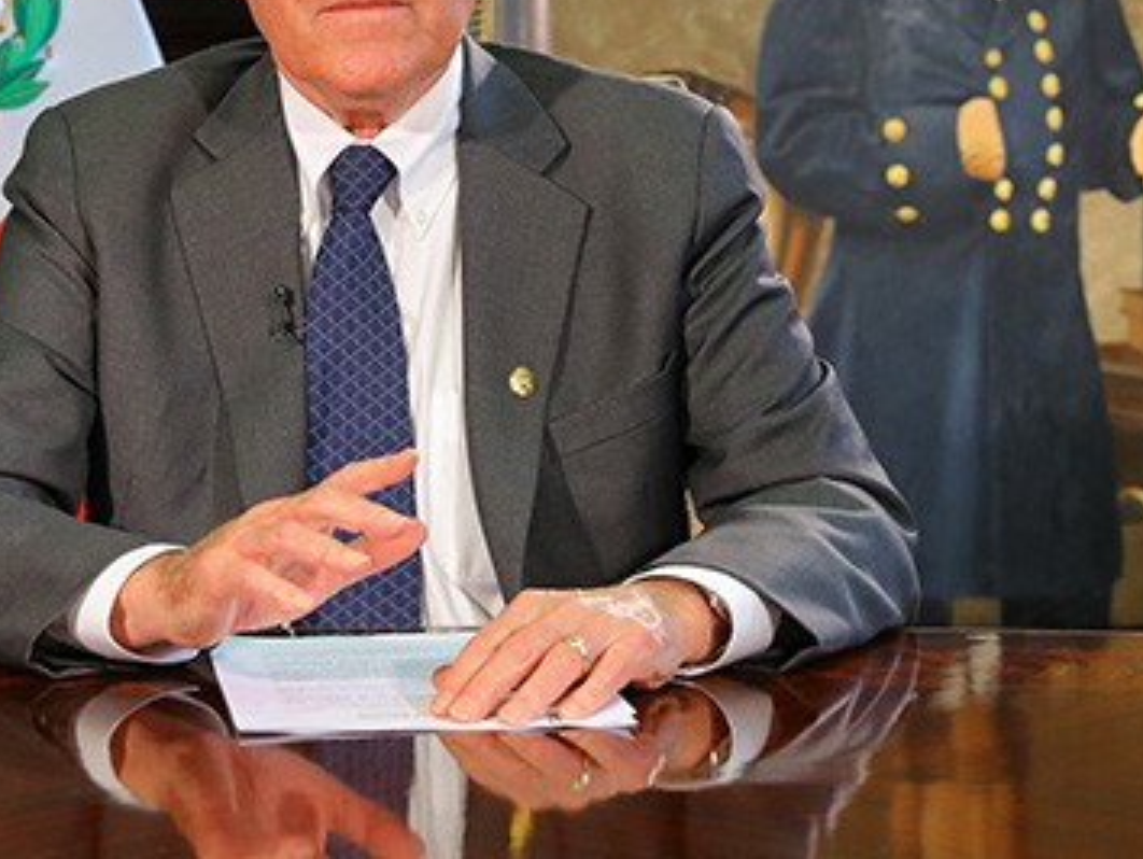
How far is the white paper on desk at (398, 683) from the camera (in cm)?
192.8
